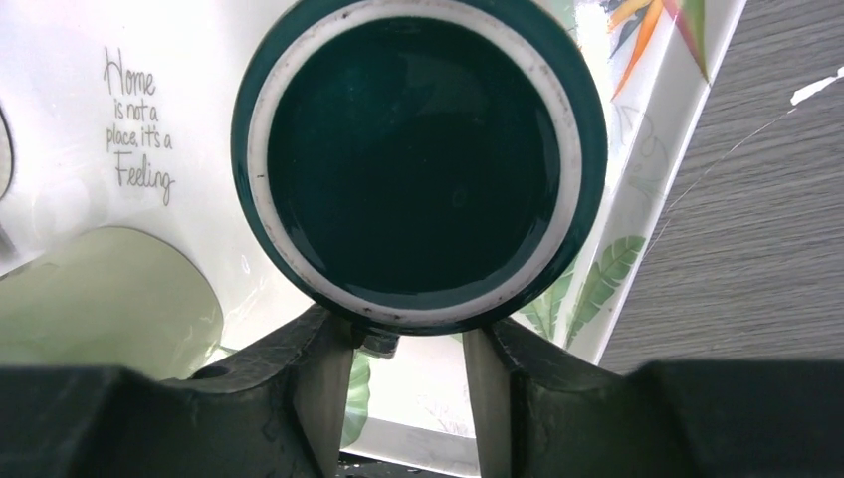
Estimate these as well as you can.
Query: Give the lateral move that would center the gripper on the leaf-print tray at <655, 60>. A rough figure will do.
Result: Something like 3 inches to the right.
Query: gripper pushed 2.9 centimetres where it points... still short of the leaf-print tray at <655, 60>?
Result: yes
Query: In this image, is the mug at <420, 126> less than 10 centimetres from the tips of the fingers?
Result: yes
